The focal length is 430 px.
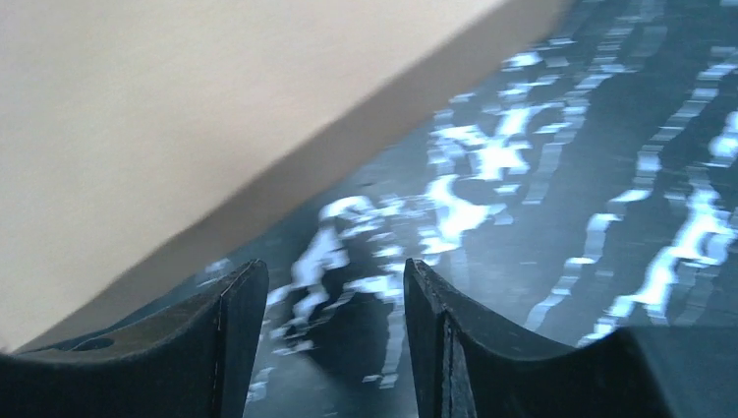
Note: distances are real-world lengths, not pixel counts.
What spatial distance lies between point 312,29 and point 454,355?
115 millimetres

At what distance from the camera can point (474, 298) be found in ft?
0.661

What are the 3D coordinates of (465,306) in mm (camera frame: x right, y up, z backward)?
(22, -22, -98)

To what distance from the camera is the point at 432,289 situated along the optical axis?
110mm

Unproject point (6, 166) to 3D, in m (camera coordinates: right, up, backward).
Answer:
(-0.123, 0.014, -0.139)

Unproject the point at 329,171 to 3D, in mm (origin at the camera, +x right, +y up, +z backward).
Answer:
(-17, 16, -184)

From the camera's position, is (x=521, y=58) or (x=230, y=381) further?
(x=521, y=58)

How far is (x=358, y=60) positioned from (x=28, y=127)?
0.372 feet

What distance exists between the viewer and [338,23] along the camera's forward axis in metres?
0.144

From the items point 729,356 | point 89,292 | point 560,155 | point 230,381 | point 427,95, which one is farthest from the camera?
point 560,155

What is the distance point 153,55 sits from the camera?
5.57 inches

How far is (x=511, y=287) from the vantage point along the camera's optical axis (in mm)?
202

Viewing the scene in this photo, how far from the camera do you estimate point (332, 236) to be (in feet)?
0.661

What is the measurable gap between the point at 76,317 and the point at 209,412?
0.089 m

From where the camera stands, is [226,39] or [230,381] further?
[226,39]

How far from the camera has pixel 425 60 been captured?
5.78 inches

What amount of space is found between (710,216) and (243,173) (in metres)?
0.216

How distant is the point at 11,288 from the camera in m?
0.136

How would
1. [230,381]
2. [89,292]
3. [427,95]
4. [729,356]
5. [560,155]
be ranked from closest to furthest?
[729,356]
[230,381]
[89,292]
[427,95]
[560,155]

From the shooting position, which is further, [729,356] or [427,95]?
[427,95]

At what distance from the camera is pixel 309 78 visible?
14.3 centimetres

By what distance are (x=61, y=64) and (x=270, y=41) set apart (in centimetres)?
7.1

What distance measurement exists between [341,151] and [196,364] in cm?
10.9
